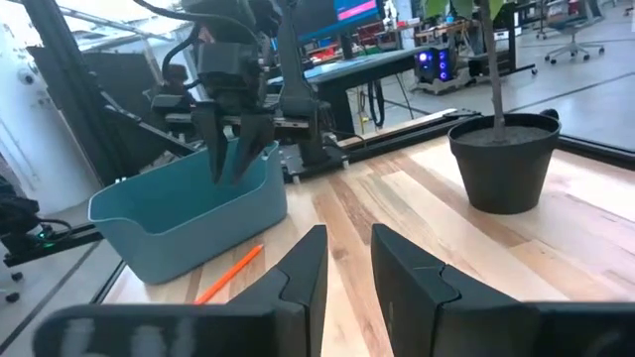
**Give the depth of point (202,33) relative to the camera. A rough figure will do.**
0.3 m

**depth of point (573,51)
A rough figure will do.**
4.8 m

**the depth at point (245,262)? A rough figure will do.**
0.4 m

